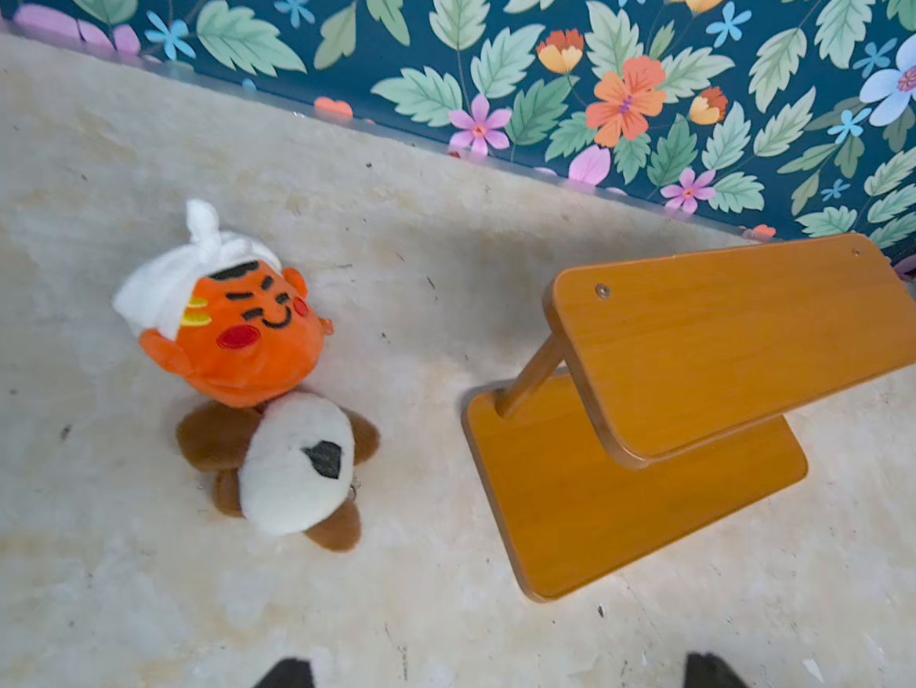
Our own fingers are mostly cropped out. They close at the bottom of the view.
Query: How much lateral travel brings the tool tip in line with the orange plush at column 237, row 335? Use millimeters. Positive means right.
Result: -141
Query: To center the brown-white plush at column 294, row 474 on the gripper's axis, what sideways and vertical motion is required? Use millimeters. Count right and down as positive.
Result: (-113, 76)
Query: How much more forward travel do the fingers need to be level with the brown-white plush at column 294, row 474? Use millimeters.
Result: 165
